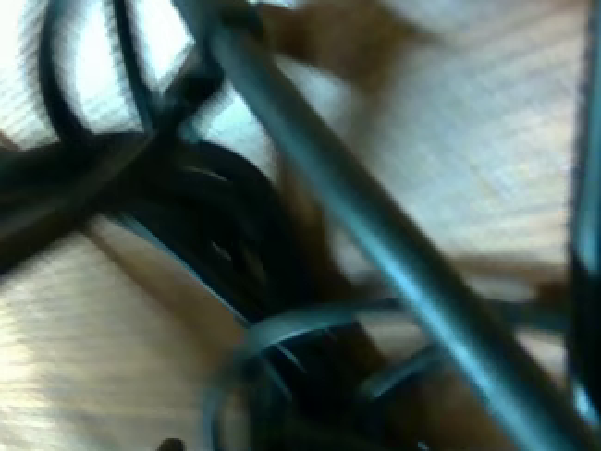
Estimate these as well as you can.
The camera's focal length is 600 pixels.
Which is closest to the camera between point <122, 272> and point <433, 0>?
Answer:
point <433, 0>
Tell me which of point <45, 413> and point <159, 239> is more distant from the lens.
Answer:
point <45, 413>
Say the depth of point <167, 193>. I need it in mm. Leave out the unit.
Answer:
86
Is the camera more than 40 millimeters away from point <344, 359>? True or false?
Answer:
True.
Now find how far point <344, 359> is from point <322, 252>. I need it in mm. Leave out the unit.
Answer:
17
What depth would a depth sensor at the camera report for point <322, 252>, in mm? Leave out the unit.
Answer:
88
